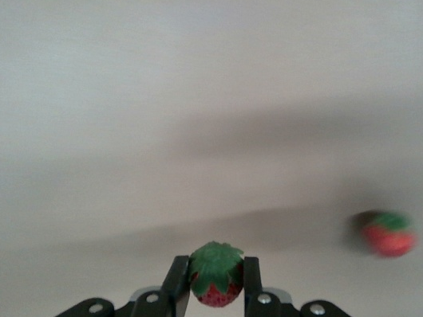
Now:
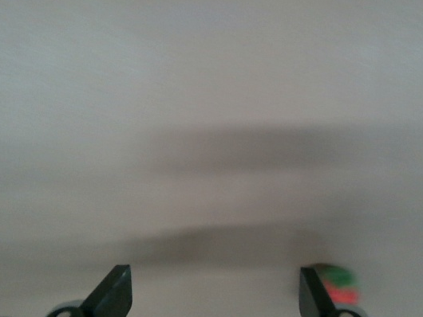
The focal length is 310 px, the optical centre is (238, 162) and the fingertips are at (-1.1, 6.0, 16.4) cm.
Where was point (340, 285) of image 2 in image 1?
[393, 229]
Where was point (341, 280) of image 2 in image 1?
[393, 224]
